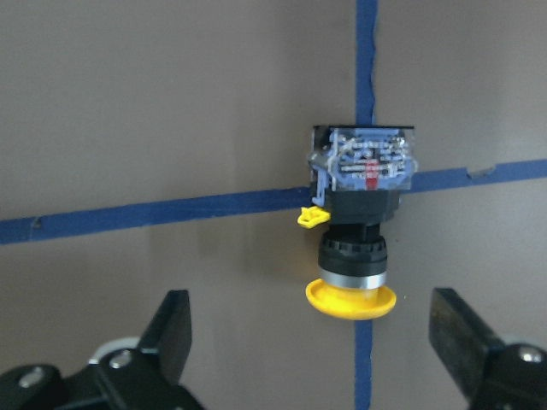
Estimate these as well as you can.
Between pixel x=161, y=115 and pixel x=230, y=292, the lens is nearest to pixel x=161, y=115.
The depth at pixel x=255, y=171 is 17.5 cm.
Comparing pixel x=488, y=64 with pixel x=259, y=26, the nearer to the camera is pixel x=259, y=26.
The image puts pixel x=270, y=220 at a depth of 18.2 cm.
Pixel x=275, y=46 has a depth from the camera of 16.4 cm.
